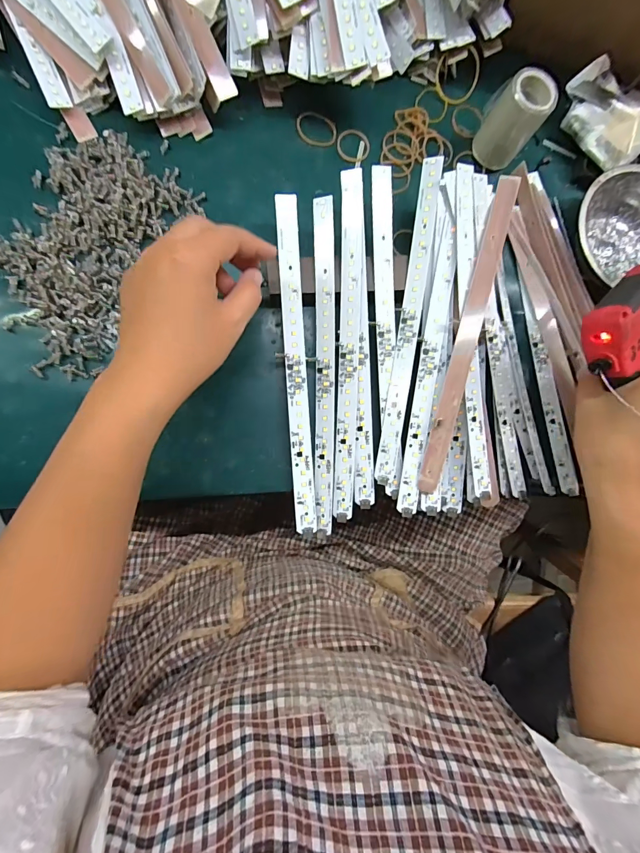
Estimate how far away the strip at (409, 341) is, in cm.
33.8
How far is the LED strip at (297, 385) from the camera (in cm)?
32.8
